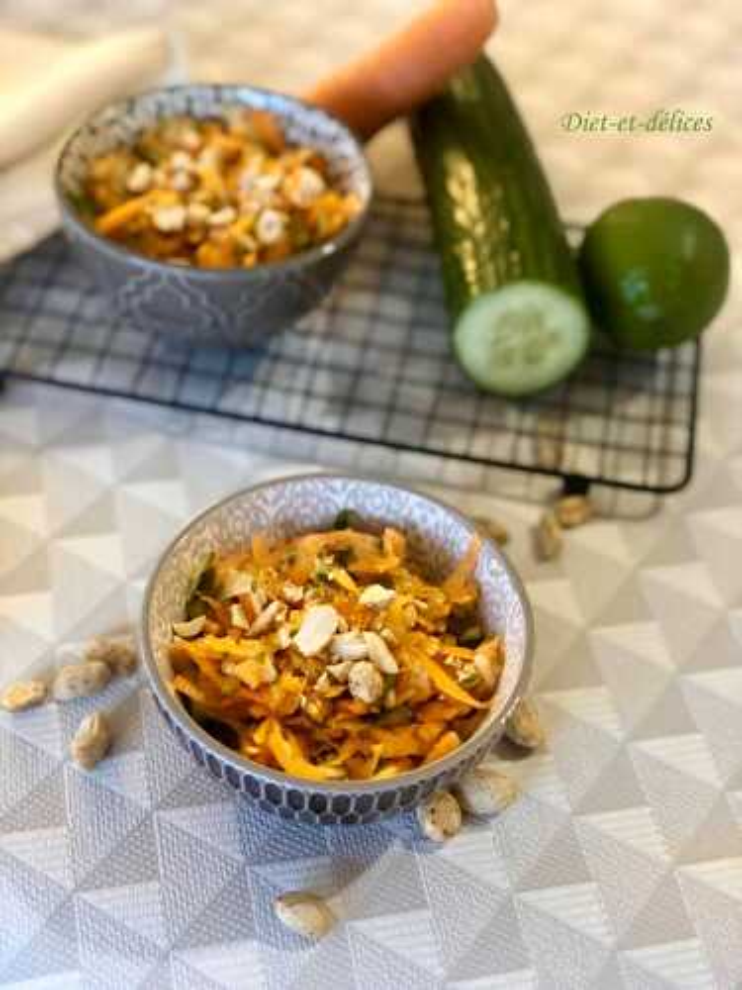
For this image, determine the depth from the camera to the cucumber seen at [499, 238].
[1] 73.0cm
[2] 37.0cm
[1] 73.0cm
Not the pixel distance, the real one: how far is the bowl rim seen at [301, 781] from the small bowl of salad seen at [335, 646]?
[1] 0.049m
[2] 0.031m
[1] 0.049m
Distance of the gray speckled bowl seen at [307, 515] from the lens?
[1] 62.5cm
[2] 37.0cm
[1] 62.5cm
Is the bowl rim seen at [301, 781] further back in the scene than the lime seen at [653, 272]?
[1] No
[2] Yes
[1] No
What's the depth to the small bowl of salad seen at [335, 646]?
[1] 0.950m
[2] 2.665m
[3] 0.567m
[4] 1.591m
[3] 0.567m
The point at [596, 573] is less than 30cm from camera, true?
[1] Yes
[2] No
[2] No
